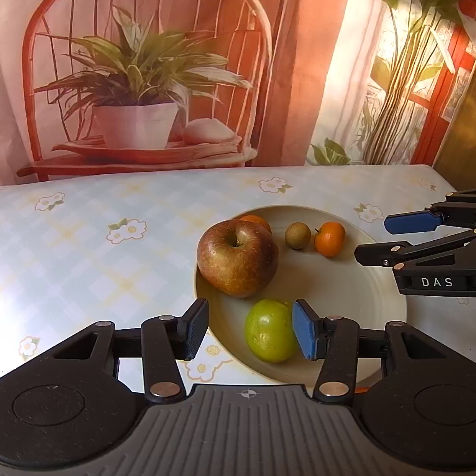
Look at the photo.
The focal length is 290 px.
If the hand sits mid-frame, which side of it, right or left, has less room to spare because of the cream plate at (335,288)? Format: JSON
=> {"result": "right"}
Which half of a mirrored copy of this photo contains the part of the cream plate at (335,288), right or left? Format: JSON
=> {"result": "left"}
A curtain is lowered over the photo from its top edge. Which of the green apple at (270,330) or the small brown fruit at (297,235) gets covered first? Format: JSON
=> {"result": "the small brown fruit"}
